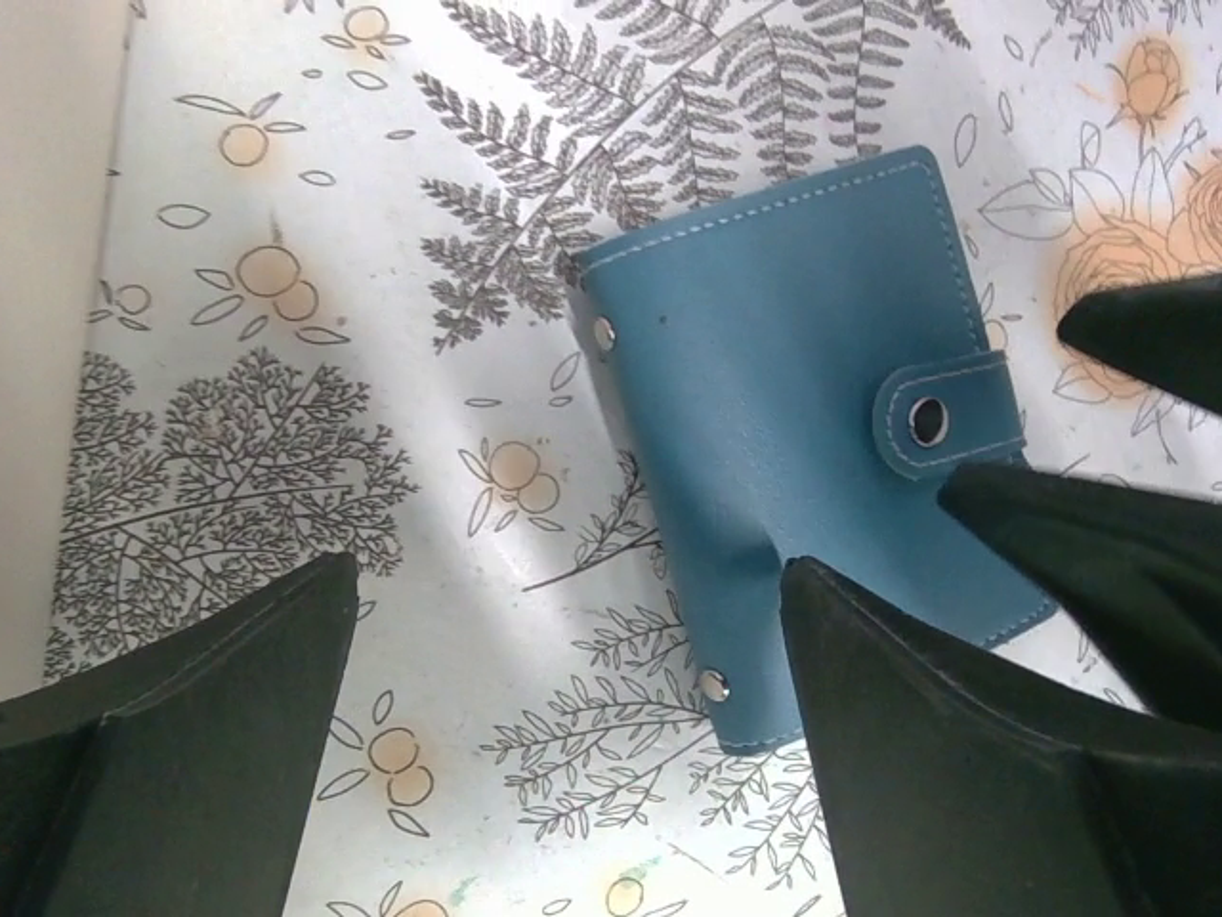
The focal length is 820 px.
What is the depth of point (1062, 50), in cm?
19.4
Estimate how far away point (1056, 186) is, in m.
0.19
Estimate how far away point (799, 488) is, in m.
0.15
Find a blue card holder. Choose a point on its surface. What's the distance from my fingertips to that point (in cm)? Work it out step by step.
Where the fingertips would meet: pixel (570, 571), depth ≈ 14.9 cm
Blue card holder: pixel (812, 381), depth ≈ 15.5 cm
Forward = object depth - fingertip depth = 15.5 - 14.9 = 0.6 cm
Right of the fingertips ≈ 4.5 cm
Down from the fingertips ≈ -3.5 cm
Total distance = √(forward² + right² + down²) = √(0.6² + 4.5² + (-3.5)²) = 5.7 cm
